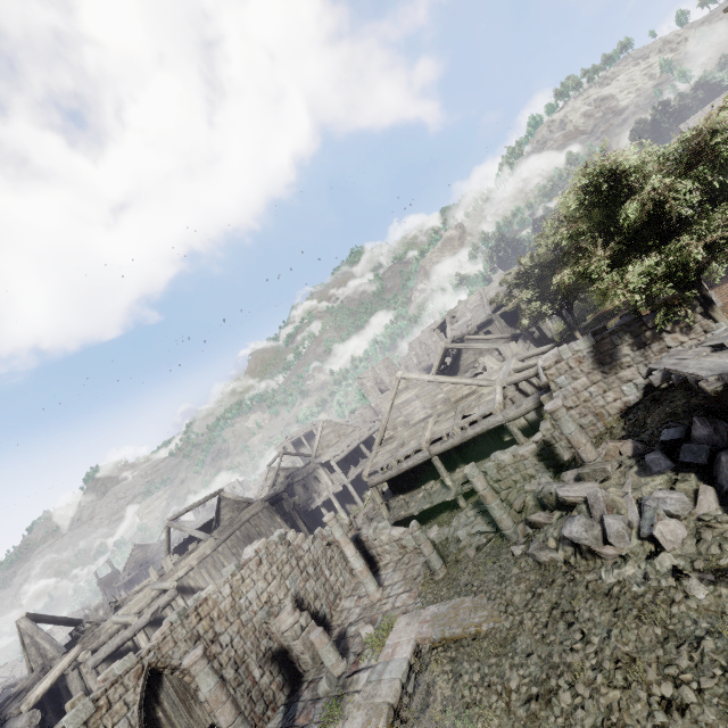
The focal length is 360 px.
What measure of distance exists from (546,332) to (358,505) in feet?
83.5

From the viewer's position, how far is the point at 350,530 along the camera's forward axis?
19.5m

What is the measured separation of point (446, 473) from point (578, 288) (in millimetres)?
16551

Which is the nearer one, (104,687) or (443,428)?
(104,687)

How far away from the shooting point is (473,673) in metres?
9.08

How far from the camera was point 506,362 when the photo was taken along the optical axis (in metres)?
22.1

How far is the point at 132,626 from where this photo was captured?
1903 centimetres

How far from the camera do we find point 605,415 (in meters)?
12.9

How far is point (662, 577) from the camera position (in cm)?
750

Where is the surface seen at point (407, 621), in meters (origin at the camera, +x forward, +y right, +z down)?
(12.22, 1.47, 8.65)

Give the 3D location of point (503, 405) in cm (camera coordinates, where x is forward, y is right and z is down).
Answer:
(1683, 644, 192)

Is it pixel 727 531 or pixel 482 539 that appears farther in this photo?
pixel 482 539

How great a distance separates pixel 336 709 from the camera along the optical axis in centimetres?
1064

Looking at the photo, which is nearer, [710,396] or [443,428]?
[710,396]

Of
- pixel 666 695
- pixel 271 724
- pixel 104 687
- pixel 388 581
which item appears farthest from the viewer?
pixel 388 581

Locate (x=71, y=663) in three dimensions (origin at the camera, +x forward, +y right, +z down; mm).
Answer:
(17094, -13755, 14076)

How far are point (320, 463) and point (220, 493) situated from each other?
9469 millimetres

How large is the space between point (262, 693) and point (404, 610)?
5.61m

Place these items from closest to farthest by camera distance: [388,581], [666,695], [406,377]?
1. [666,695]
2. [388,581]
3. [406,377]

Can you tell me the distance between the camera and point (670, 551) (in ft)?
25.2

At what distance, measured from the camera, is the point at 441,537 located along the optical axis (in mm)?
16609

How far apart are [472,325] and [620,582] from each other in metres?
28.9

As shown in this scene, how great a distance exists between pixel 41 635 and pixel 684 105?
122498 millimetres
